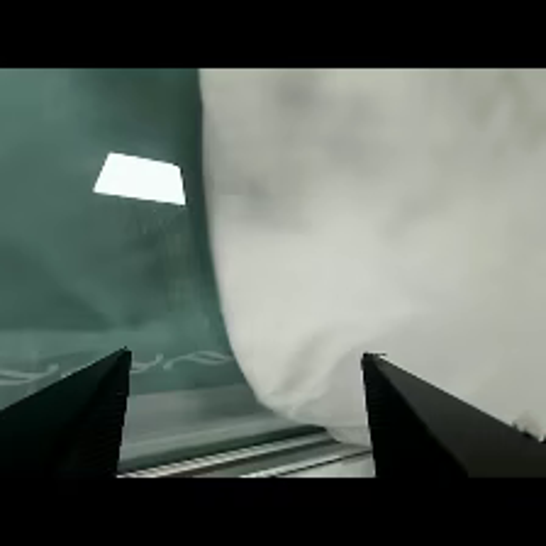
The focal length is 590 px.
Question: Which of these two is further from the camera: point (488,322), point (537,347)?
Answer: point (537,347)

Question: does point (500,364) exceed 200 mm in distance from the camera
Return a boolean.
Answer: true

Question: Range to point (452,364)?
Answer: 374 mm

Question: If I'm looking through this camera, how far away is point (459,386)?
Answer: 414 mm

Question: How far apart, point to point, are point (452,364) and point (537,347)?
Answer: 92 mm

